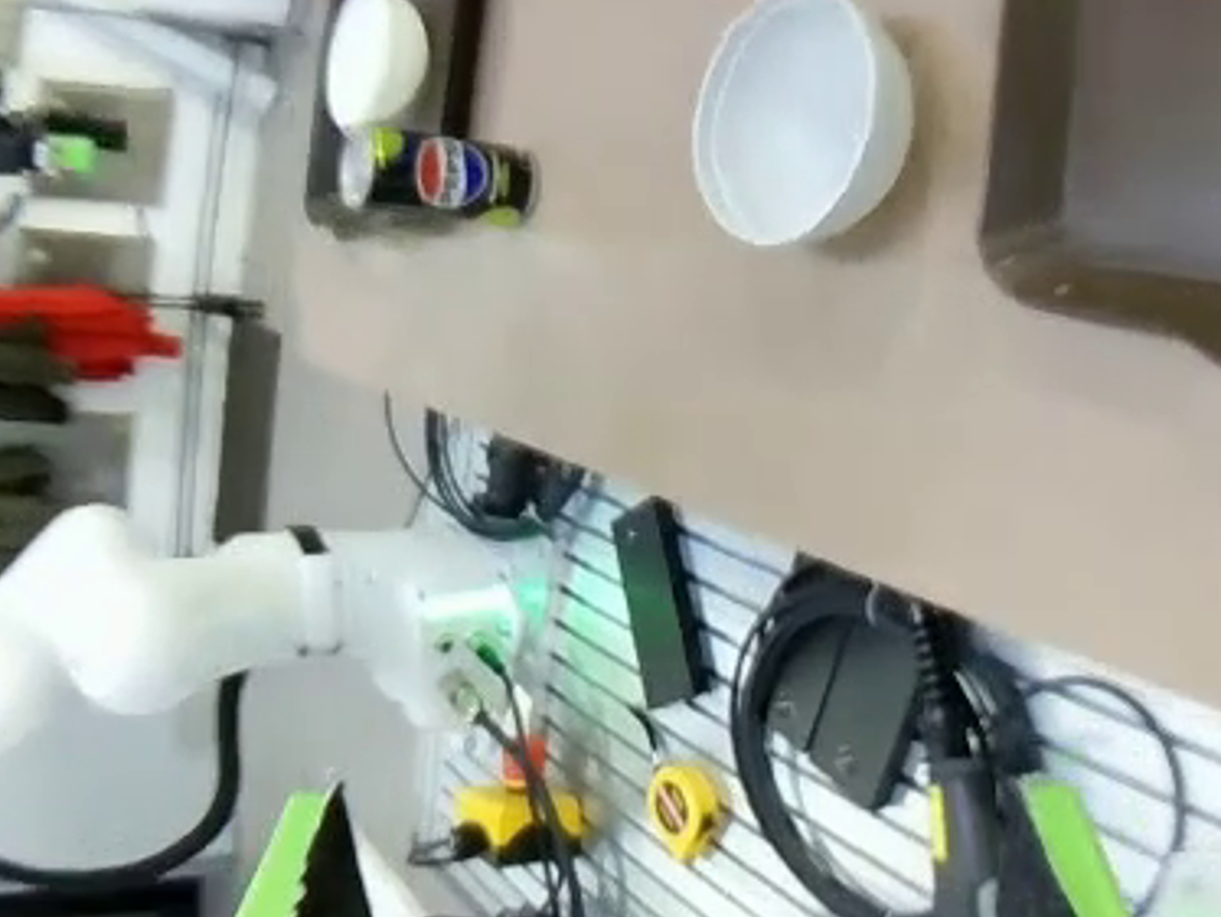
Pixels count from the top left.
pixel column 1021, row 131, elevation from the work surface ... 2.2 centimeters
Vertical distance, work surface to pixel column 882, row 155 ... 3.6 centimeters
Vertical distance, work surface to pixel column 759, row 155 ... 2.2 centimeters
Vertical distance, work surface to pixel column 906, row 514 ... 0.0 centimeters
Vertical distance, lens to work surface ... 36.9 centimeters
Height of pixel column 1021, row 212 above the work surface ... 1.8 centimeters
